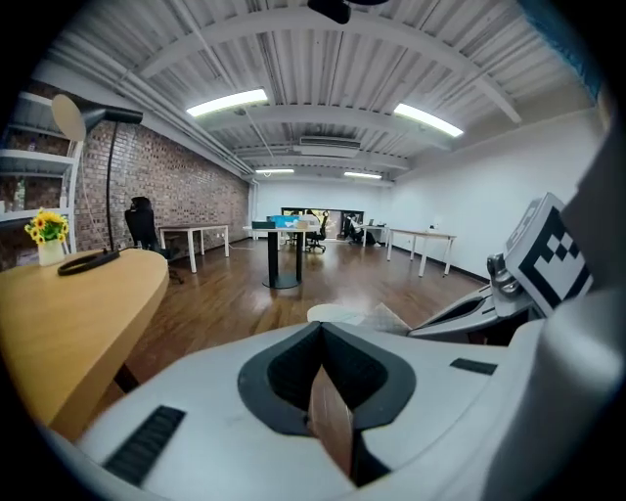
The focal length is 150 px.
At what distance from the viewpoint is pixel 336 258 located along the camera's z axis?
349.1 cm

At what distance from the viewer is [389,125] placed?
2196 mm

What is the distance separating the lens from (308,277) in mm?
2262

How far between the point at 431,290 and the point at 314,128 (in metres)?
3.97

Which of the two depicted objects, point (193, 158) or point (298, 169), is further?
point (298, 169)

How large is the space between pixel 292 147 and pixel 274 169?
1.42 metres

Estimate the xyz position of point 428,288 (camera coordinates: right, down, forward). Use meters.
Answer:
(1.658, 0.612, 1.829)

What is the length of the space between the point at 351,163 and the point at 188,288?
5.85m

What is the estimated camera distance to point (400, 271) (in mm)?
2599

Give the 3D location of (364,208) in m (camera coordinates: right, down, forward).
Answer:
(2.063, -1.613, 6.058)

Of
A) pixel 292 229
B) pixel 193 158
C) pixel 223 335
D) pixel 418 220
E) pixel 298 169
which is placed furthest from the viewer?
pixel 298 169

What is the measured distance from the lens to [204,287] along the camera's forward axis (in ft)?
5.39

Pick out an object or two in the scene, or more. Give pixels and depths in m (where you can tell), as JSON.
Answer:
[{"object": "black pedestal table", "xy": [274, 256]}, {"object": "black office chair", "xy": [142, 224]}, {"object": "brick wall", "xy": [185, 191], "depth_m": 2.487}]

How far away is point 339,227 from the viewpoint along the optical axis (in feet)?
20.90

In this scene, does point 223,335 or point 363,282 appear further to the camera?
point 363,282

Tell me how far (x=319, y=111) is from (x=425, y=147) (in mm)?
3034

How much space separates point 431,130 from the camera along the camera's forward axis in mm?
2162

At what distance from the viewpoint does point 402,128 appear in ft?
7.22
